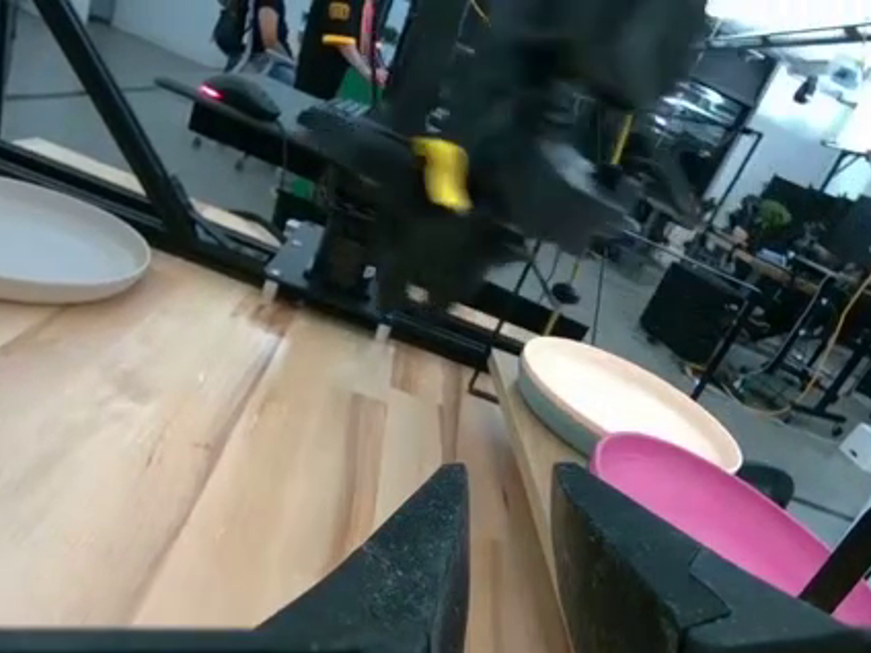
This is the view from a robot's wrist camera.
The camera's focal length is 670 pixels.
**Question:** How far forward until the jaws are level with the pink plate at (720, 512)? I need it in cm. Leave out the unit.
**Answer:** 24.1

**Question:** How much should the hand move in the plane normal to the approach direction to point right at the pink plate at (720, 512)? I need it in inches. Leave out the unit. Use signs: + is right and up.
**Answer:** 5.6, -6.2

